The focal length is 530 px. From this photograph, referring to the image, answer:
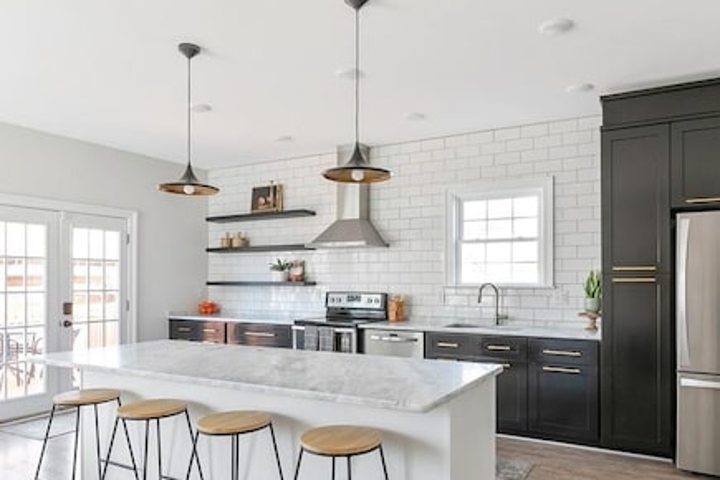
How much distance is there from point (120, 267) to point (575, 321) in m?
4.78

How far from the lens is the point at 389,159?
18.8 feet

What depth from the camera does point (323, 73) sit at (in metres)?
3.80

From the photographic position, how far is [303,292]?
631 centimetres

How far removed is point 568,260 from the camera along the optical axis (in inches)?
186

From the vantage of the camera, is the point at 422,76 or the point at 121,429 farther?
the point at 422,76

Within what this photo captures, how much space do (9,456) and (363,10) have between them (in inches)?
160

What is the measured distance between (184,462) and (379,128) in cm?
340

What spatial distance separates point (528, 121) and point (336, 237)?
2200 millimetres

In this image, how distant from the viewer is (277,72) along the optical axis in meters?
3.79

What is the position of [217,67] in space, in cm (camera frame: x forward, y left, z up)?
(371, 95, 116)

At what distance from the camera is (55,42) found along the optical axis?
3355 millimetres

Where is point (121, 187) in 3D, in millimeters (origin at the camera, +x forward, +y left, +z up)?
(6011, 2601, 560)

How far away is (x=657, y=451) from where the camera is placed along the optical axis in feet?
12.3

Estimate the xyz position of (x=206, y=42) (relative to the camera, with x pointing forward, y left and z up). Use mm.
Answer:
(3327, 921, 1184)

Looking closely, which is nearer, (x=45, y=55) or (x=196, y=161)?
(x=45, y=55)

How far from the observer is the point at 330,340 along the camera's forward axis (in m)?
5.26

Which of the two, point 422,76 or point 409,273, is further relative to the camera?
point 409,273

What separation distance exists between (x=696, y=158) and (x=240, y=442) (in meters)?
3.56

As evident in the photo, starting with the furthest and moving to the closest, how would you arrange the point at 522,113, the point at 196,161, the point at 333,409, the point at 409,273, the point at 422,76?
the point at 196,161 > the point at 409,273 > the point at 522,113 > the point at 422,76 > the point at 333,409

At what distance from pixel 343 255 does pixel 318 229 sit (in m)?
0.46

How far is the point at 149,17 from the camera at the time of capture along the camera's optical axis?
302cm

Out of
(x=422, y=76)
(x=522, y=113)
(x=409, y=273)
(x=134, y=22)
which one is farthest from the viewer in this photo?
(x=409, y=273)
